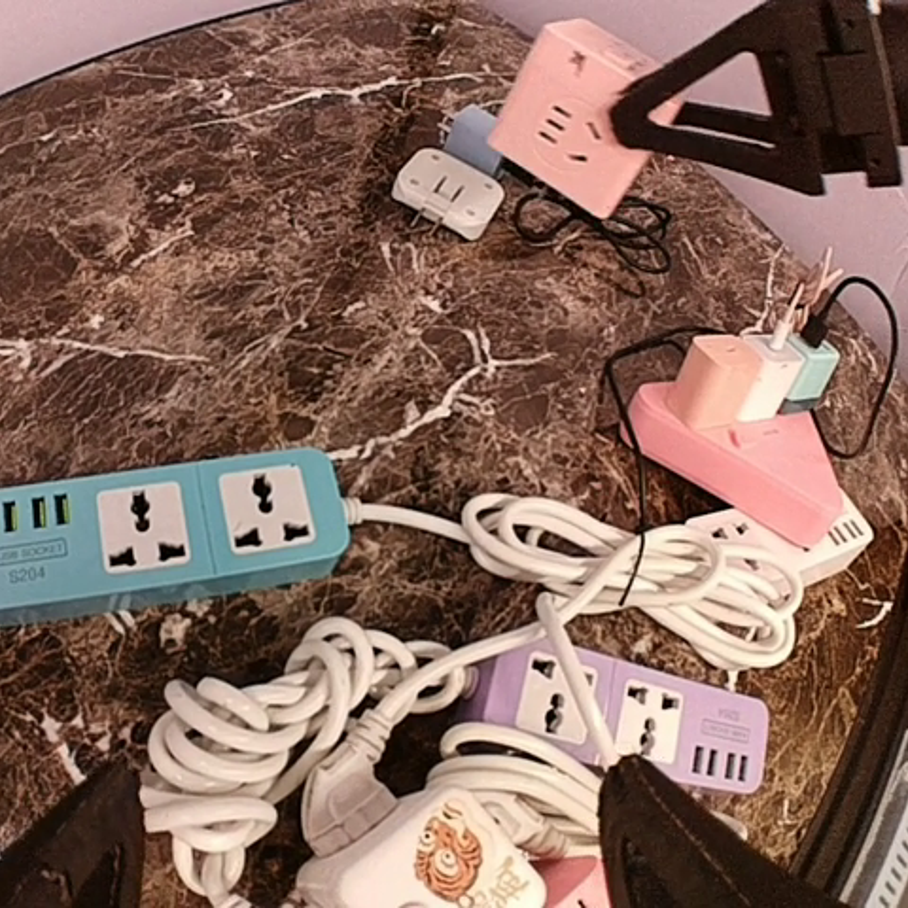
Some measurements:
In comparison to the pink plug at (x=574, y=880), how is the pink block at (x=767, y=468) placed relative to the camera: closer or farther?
Farther.
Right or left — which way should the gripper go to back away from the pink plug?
Left.
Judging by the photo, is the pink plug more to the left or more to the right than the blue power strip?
Right.
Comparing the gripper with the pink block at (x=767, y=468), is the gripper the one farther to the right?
No.
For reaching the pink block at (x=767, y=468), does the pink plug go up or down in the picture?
Up.
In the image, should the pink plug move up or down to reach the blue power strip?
Up.
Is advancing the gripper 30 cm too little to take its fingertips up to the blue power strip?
No.
